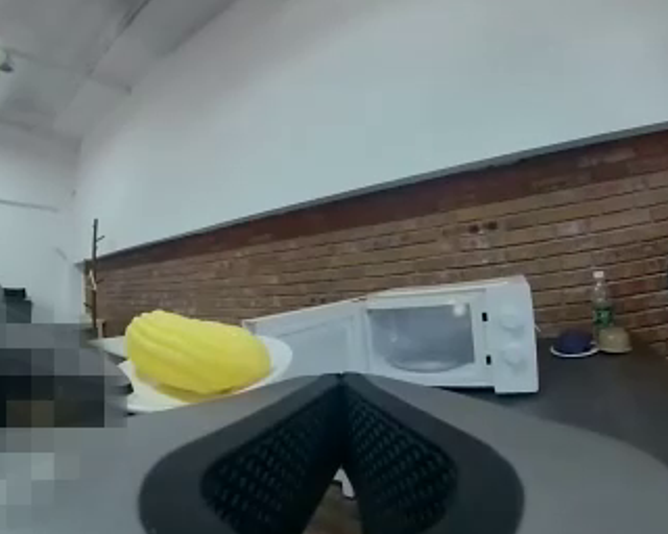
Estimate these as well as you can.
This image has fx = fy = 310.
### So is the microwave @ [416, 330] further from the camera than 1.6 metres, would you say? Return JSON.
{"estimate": false}

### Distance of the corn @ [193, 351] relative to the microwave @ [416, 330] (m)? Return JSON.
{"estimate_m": 0.745}

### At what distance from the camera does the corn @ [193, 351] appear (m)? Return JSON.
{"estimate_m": 0.216}

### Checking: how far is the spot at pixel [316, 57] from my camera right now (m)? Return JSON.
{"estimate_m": 1.364}

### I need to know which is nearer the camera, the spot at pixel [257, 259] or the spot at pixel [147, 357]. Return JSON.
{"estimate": "spot at pixel [147, 357]"}

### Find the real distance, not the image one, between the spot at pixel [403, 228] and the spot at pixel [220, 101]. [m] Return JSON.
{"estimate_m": 1.434}

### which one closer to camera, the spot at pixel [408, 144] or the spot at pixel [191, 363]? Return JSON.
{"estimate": "spot at pixel [191, 363]"}

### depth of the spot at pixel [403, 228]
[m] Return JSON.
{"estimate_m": 1.299}

